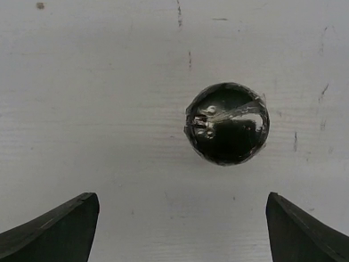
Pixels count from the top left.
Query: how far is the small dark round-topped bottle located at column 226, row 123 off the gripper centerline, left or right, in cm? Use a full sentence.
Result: I need to move sideways to line up with the small dark round-topped bottle located at column 226, row 123, and the move is 2.1 centimetres to the right.
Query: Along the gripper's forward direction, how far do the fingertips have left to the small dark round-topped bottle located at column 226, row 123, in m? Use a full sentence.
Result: Only counting the approach direction, the small dark round-topped bottle located at column 226, row 123 is forward of the fingertip plane by 0.040 metres.
